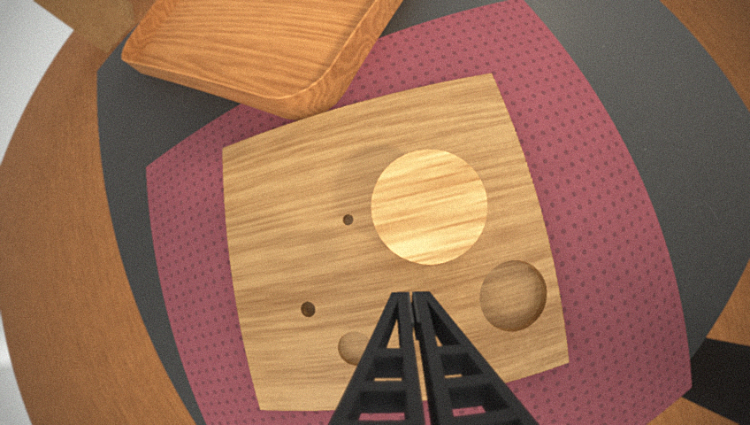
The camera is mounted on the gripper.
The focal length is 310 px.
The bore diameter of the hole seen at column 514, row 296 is 4.1 centimetres.
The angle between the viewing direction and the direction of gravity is 14 degrees.
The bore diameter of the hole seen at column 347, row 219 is 0.6 centimetres.
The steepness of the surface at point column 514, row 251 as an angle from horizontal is 0 degrees.
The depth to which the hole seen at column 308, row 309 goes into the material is 0.8 centimetres.
